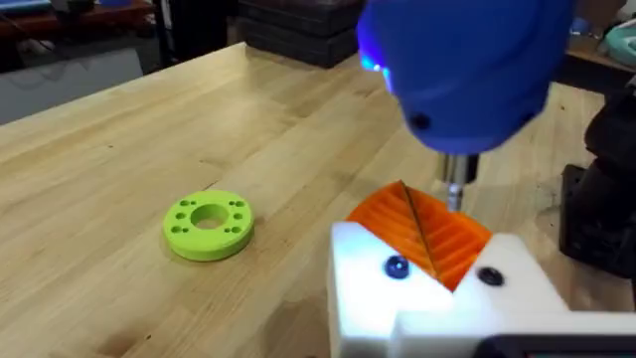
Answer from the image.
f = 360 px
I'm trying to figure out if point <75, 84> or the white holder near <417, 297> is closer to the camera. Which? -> white holder near <417, 297>
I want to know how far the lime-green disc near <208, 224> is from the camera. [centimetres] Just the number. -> 38.7
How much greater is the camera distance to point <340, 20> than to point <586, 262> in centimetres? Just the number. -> 36.5
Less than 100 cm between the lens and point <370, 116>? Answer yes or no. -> yes
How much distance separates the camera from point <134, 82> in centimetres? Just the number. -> 64.8
